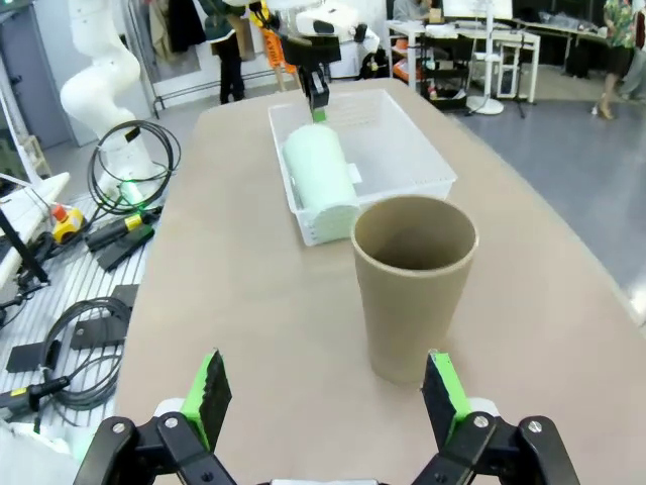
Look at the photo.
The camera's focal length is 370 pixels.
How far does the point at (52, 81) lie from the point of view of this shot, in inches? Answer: 120.5 in
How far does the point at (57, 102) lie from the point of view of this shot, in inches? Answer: 129.4 in
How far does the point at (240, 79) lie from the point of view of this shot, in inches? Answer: 130.3 in
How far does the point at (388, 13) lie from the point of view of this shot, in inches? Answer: 137.8 in
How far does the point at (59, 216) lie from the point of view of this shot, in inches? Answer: 30.3 in
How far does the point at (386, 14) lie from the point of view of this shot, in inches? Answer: 138.2 in
